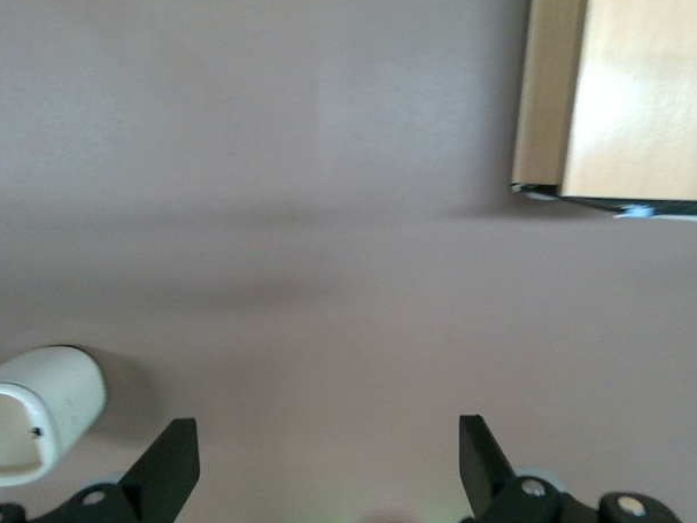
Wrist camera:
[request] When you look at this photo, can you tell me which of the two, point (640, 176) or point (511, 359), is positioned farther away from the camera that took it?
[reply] point (511, 359)
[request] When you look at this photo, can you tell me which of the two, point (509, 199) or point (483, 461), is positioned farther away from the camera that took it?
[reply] point (509, 199)
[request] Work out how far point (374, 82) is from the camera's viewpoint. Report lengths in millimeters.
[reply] approximately 553 millimetres
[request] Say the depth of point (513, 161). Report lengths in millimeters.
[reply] approximately 568 millimetres
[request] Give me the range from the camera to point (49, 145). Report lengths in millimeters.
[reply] approximately 578 millimetres
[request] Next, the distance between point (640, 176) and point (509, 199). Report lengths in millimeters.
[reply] approximately 179 millimetres
